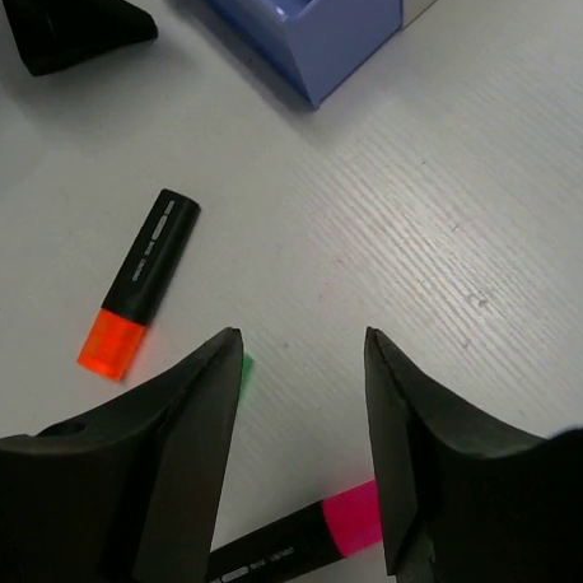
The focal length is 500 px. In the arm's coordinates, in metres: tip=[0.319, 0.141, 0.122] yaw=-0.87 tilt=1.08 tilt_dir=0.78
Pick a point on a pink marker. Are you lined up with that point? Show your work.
Pink marker: at (325, 532)
Where the gripper would land, going straight down: (341, 356)
Error right in the image ≈ -0.007 m
Error up in the image ≈ -0.081 m
Image right, in the arm's axes = (cos(yaw), sin(yaw)) = (cos(-0.87), sin(-0.87)) = (0.645, -0.764)
Image up, in the arm's axes = (-sin(yaw), cos(yaw)) = (0.764, 0.645)
Move = error right × image right + error up × image up = -0.007 × (0.645, -0.764) + (-0.081) × (0.764, 0.645) = (-0.066, -0.047) m
Target = tip + move = (0.319, 0.141) + (-0.066, -0.047) = (0.253, 0.094) m
Distance to move = √((-0.066)² + (-0.047)²) = 0.081 m
Lined up (within 0.02 m)? 0.081 ≥ 0.02, so no
